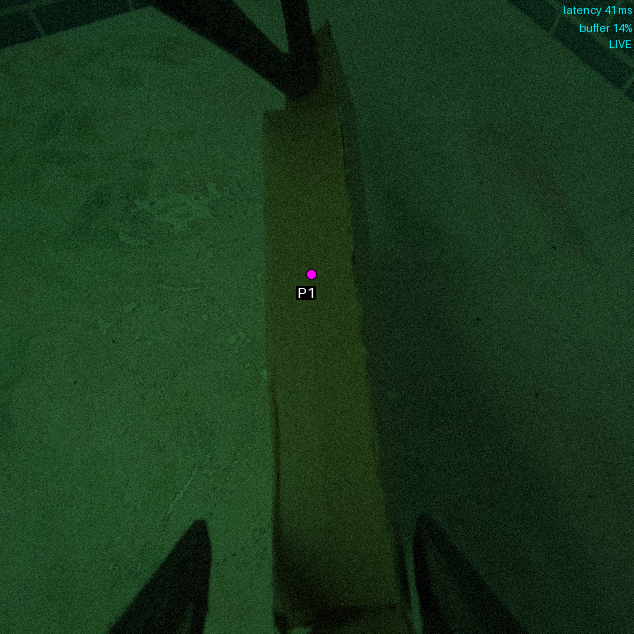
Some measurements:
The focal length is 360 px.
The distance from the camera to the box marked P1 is five inches.
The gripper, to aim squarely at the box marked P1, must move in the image up.
